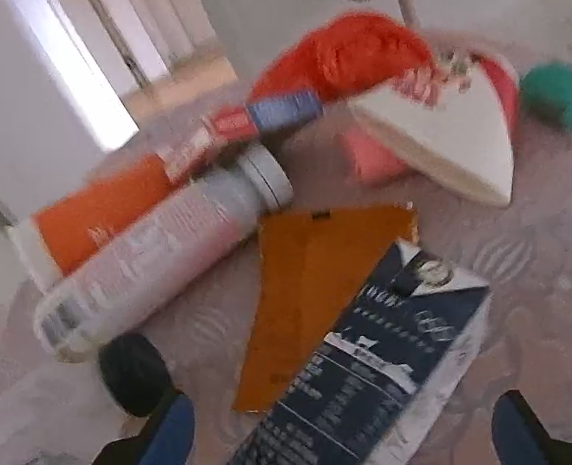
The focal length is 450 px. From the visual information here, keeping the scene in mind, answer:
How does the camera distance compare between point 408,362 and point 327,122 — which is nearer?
point 408,362

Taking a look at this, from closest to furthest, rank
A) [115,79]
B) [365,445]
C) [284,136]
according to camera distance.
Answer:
[365,445], [284,136], [115,79]

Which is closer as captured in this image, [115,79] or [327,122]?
[327,122]

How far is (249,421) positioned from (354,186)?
5.69 inches

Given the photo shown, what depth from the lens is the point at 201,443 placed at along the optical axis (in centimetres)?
19.2

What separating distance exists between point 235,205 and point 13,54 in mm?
1845

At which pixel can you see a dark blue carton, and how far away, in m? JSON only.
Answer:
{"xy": [340, 430], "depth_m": 0.117}

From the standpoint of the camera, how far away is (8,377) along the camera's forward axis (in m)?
0.29

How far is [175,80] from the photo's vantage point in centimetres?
294.4

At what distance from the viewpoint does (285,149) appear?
12.56 inches

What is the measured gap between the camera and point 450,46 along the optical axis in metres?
0.33

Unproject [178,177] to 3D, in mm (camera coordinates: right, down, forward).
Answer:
(-63, -33, 257)

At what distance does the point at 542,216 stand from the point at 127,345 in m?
0.21

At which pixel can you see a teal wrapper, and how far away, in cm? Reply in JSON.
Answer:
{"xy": [561, 92], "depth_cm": 22.1}

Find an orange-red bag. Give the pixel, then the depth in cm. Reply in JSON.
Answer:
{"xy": [349, 48], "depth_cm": 30.3}

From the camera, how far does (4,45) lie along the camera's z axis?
1.47 m

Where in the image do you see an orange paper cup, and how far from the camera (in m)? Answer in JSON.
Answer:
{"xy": [98, 218], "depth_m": 0.255}

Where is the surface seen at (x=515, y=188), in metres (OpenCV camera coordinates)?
(0.119, -0.026, 0.216)

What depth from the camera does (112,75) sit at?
3.03 metres

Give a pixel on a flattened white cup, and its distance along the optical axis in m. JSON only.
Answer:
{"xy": [458, 130], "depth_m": 0.208}

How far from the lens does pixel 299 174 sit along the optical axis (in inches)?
11.50

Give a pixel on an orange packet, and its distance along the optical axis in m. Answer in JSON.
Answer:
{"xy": [319, 277], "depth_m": 0.217}

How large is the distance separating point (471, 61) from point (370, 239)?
115mm
